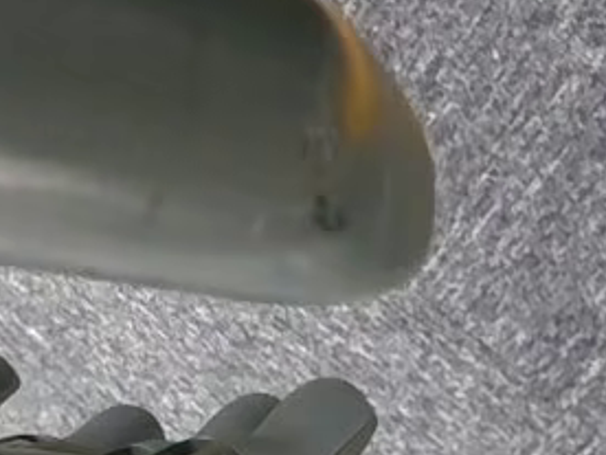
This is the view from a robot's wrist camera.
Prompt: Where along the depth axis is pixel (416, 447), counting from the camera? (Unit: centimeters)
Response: approximately 83.1 cm

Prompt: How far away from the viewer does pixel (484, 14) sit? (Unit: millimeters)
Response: approximately 709 mm

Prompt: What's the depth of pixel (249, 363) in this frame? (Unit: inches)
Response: approximately 34.5 in

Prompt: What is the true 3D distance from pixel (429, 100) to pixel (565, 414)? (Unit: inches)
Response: approximately 10.3 in

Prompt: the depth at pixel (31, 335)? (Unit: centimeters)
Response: approximately 98.2 cm

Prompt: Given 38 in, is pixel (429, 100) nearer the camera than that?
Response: yes

